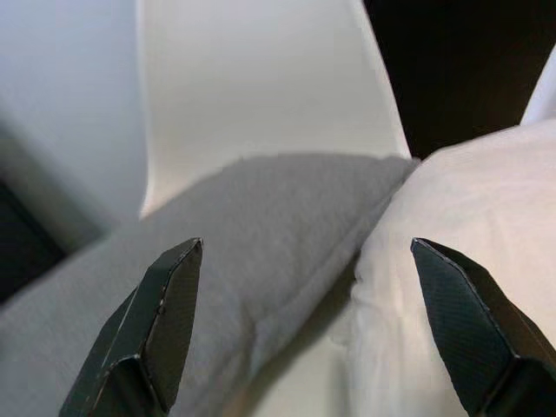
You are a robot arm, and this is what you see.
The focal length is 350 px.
Pixel 324,268: more than 0.67 metres from the lens or not? Yes or no? No
Which sits further from the lens, pixel 73,188 or pixel 453,308? Pixel 73,188
What is the distance between pixel 352,62 and pixel 255,188, measured point to point? 0.203 metres
Judging by depth only, is pixel 216,92 nearer to the viewer than pixel 56,186? Yes or no? Yes
farther from camera: pixel 255,188 or pixel 352,62? Pixel 352,62
How far are pixel 216,92 and pixel 453,308 from each other? 0.439 metres
